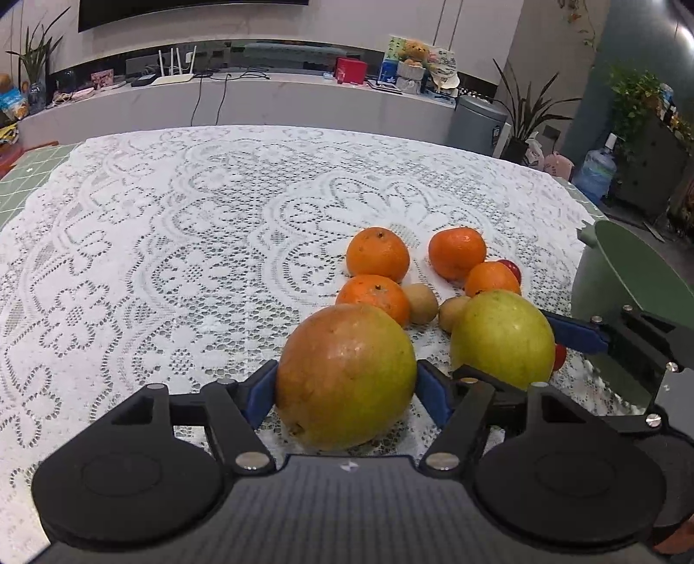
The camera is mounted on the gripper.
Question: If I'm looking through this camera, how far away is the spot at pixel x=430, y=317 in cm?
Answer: It's 21 centimetres away.

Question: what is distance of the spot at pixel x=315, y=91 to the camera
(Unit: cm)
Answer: Roughly 127 centimetres.

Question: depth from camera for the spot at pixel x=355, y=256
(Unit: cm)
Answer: Around 22 centimetres.

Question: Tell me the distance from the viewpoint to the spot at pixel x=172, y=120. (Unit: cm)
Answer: Approximately 120 centimetres.

